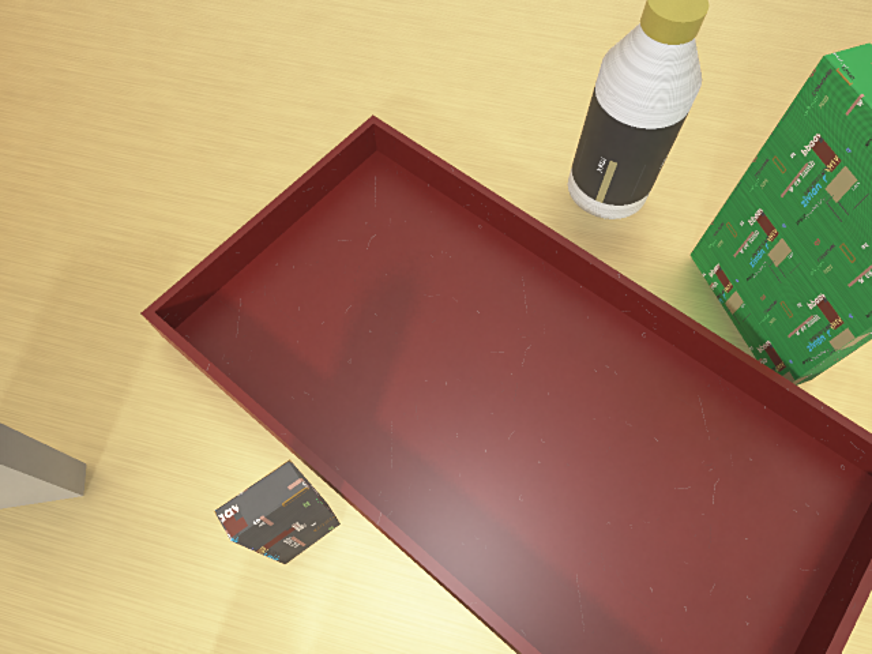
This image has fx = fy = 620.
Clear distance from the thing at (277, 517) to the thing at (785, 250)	0.26 metres
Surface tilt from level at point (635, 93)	62°
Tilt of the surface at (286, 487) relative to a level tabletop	0°
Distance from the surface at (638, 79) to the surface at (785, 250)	0.12 metres
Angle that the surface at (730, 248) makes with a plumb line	0°
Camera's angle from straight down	26°
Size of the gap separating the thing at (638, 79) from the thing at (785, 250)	0.05 metres
